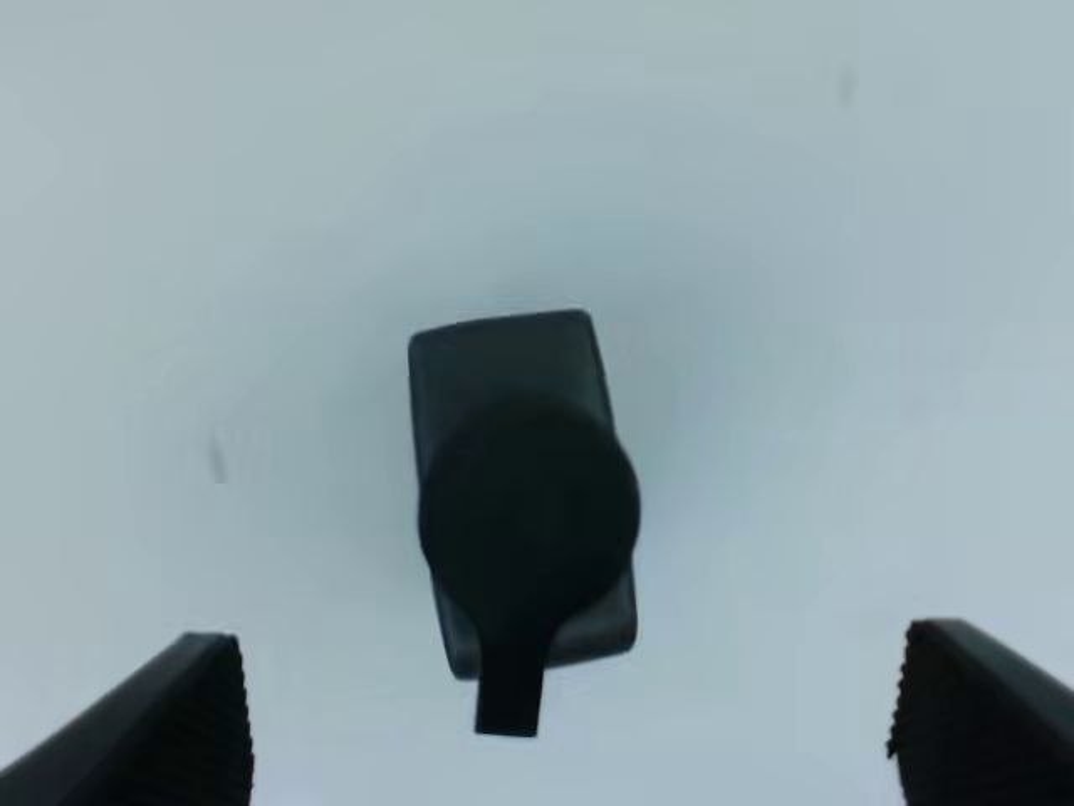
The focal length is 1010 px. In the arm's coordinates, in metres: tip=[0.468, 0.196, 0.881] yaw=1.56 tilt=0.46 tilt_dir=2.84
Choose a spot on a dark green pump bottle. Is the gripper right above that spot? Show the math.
Dark green pump bottle: at (522, 489)
Going straight down, the gripper lands at: (551, 633)
Error right in the picture ≈ -0.003 m
Error up in the picture ≈ 0.019 m
Picture right, in the arm's axes = (cos(yaw), sin(yaw)) = (cos(1.56), sin(1.56)) = (0.011, 1.000)
Picture up, in the arm's axes = (-sin(yaw), cos(yaw)) = (-1.000, 0.011)
Move = error right × picture right + error up × picture up = -0.003 × (0.011, 1.000) + 0.019 × (-1.000, 0.011) = (-0.019, -0.003) m
Goal = tip + move = (0.468, 0.196) + (-0.019, -0.003) = (0.449, 0.193) m
Distance to move = √((-0.019)² + (-0.003)²) = 0.019 m
Lined up (within 0.02 m)? 0.019 < 0.02, so yes
